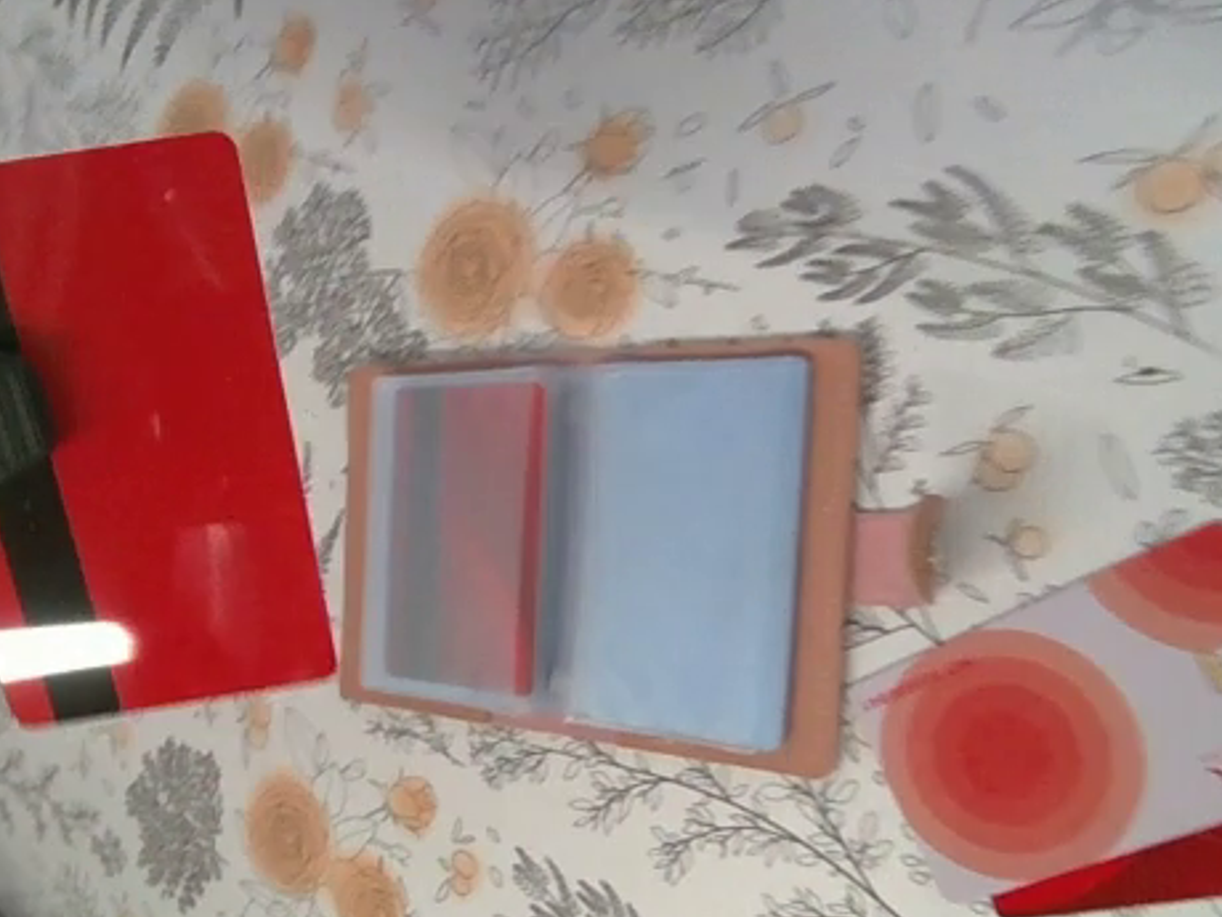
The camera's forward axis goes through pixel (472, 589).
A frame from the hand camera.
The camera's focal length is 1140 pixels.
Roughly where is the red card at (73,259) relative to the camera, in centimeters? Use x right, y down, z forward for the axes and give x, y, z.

(-5.6, -4.6, 16.0)

